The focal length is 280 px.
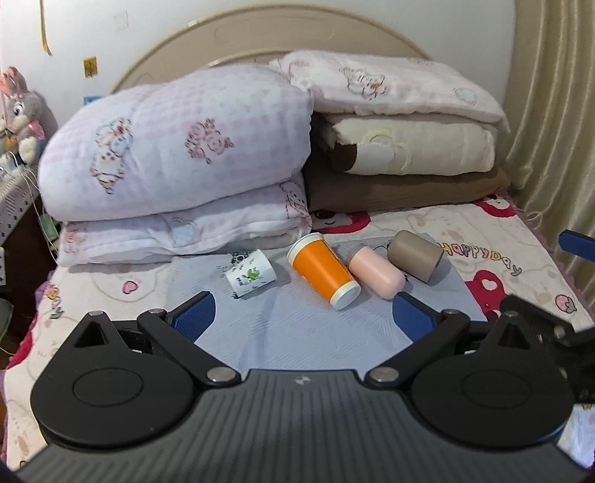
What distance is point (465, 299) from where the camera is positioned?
494 millimetres

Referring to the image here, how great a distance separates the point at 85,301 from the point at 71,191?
0.263 metres

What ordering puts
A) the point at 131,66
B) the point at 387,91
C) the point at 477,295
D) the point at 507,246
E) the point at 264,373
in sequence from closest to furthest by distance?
the point at 264,373, the point at 477,295, the point at 387,91, the point at 507,246, the point at 131,66

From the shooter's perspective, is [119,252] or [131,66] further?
[131,66]

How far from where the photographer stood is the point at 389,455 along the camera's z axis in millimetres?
36

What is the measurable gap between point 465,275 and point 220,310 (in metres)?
0.554

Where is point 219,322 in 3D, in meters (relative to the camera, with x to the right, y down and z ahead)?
(-0.153, 0.174, 0.483)

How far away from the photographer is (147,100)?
500mm

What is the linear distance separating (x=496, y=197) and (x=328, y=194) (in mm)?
600

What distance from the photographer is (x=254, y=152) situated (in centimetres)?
48.2

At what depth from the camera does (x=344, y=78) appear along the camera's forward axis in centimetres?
58.5

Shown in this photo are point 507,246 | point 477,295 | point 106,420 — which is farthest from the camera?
point 507,246

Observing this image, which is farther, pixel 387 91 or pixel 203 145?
pixel 387 91

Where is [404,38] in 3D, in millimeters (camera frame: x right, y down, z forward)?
(387, -718, 809)

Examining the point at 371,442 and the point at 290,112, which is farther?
the point at 290,112

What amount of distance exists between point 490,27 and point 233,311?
1.485 metres

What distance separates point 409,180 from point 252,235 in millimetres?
444

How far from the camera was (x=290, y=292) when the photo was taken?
0.536 metres

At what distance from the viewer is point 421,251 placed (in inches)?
20.30

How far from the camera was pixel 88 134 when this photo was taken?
0.442m

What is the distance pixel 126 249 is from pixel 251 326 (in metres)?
0.335

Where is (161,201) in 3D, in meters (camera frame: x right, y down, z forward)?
(-0.283, -0.056, 0.509)

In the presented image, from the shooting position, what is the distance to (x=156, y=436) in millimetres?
37
